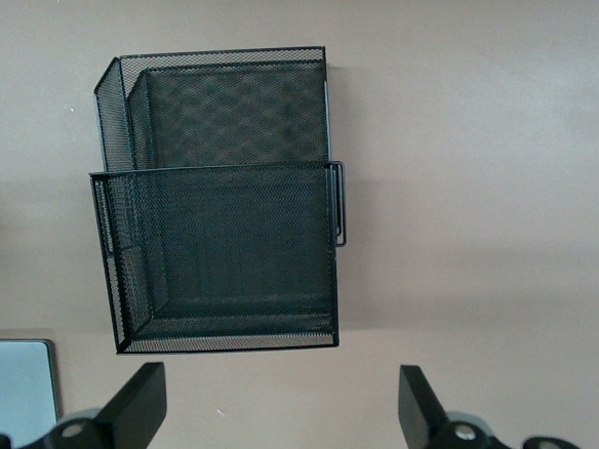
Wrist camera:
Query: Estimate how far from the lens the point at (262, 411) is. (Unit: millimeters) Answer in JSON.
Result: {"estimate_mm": 609}
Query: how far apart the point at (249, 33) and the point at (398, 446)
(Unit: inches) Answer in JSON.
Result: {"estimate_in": 25.4}
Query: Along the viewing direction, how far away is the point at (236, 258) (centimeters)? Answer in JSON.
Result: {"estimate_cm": 56.8}
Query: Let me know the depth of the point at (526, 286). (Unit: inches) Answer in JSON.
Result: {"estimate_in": 22.1}
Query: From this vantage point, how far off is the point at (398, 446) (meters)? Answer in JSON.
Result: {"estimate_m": 0.608}
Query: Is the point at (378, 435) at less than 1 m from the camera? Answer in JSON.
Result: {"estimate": true}
